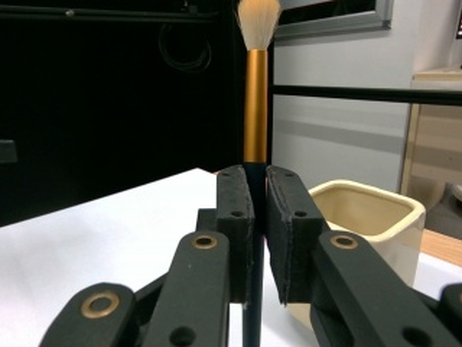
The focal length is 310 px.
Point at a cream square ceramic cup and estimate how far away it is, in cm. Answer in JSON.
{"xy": [363, 210], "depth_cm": 27.0}
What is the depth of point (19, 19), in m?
1.030
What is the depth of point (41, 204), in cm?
124.0
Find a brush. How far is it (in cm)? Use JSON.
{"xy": [259, 31], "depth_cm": 10.0}
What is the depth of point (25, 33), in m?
1.076
